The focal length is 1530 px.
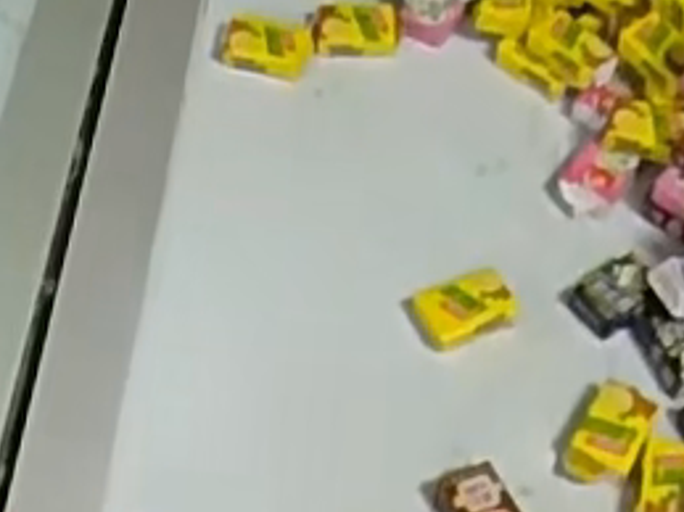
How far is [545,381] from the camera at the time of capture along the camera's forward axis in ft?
1.412

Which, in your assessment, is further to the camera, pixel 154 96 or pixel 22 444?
pixel 154 96

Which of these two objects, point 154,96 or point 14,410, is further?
point 154,96

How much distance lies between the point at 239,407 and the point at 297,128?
0.100 m

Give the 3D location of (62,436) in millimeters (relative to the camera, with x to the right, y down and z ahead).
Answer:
(-76, 49, 414)

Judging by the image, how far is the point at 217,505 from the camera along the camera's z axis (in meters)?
0.404

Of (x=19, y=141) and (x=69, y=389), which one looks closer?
(x=69, y=389)

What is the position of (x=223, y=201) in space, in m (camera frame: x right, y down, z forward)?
(-0.036, -0.016, 0.461)

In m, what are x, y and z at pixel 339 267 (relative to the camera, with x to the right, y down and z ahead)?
(-0.001, 0.003, 0.450)

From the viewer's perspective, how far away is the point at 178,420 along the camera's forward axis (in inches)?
16.45

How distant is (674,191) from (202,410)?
0.154 metres

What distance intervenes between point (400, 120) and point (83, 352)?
12.7cm

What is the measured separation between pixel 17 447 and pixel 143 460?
0.114 feet

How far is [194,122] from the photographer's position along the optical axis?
0.478 meters

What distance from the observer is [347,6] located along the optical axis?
499 millimetres

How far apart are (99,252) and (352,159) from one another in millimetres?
84

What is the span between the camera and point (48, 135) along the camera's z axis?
47.5cm

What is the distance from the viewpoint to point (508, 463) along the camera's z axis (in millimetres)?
415

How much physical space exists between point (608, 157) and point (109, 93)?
0.158 metres

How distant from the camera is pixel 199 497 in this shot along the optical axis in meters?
0.405

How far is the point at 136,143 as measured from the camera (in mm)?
473
